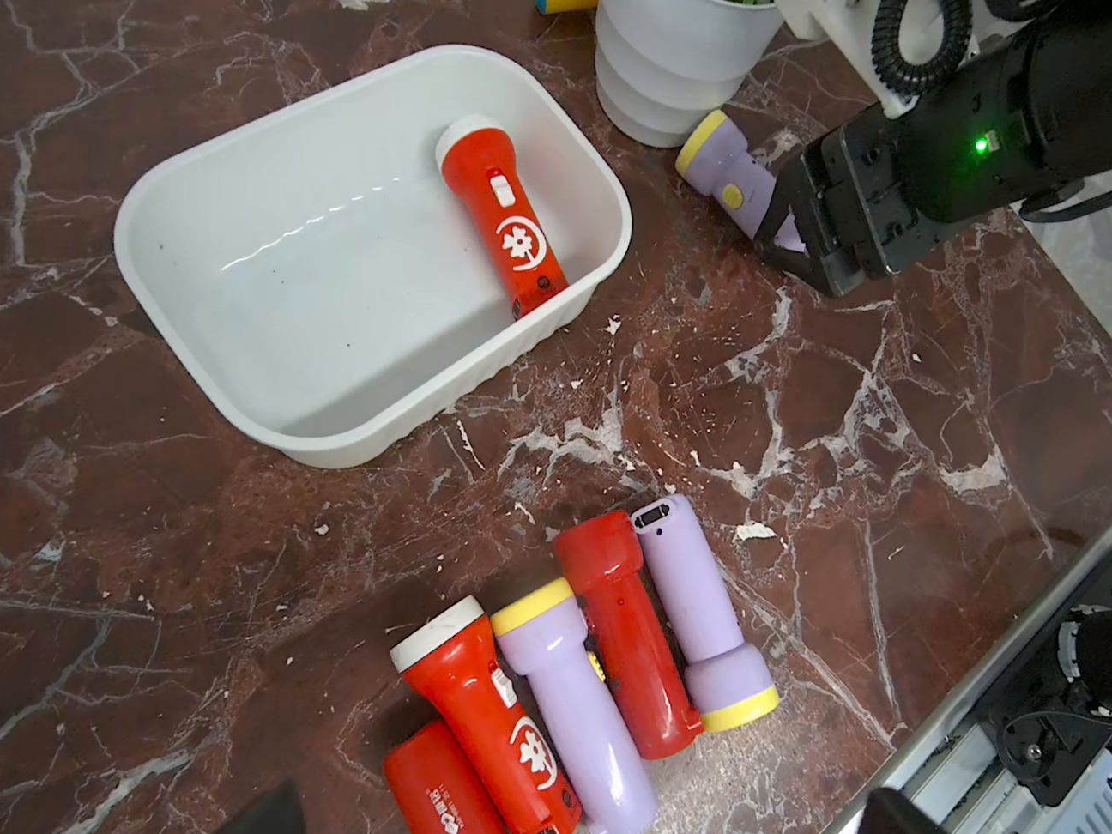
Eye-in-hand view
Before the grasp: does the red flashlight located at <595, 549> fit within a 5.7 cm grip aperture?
yes
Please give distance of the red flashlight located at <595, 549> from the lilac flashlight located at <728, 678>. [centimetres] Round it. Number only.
9
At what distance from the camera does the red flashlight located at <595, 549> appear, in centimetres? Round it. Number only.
30
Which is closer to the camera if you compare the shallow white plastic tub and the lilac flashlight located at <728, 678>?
lilac flashlight
